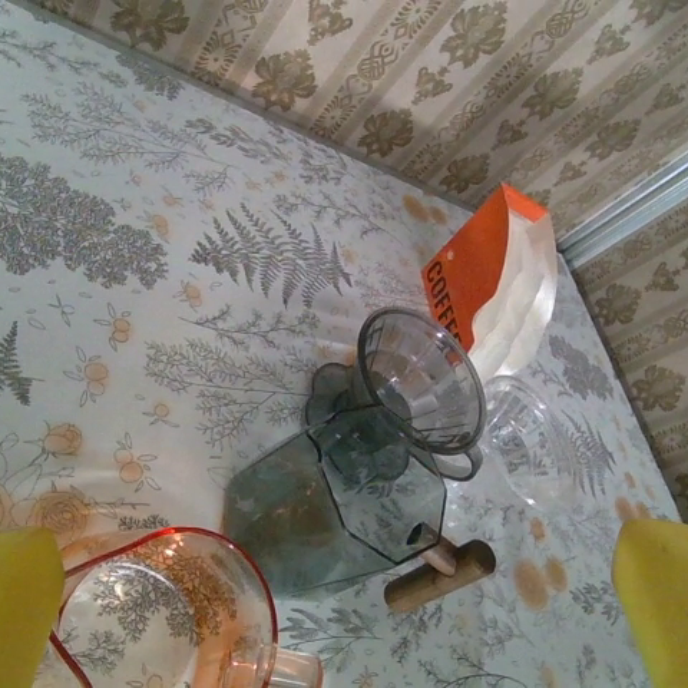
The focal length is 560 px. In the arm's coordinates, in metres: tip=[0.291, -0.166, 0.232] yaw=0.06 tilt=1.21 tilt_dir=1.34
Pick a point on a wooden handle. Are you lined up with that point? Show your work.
Wooden handle: pixel (436, 574)
Going straight down, the gripper lands at: (27, 682)
Error right in the picture ≈ 0.184 m
Error up in the picture ≈ 0.058 m
Picture right, in the arm's axes = (cos(yaw), sin(yaw)) = (cos(0.06), sin(0.06)) = (0.998, 0.060)
Picture up, in the arm's axes = (-sin(yaw), cos(yaw)) = (-0.060, 0.998)
Move = error right × picture right + error up × picture up = 0.184 × (0.998, 0.060) + 0.058 × (-0.060, 0.998) = (0.180, 0.069) m
Goal = tip + move = (0.291, -0.166) + (0.180, 0.069) = (0.471, -0.097) m
Distance to move = √(0.180² + 0.069²) = 0.193 m
Lined up (within 0.02 m)? 0.193 ≥ 0.02, so no
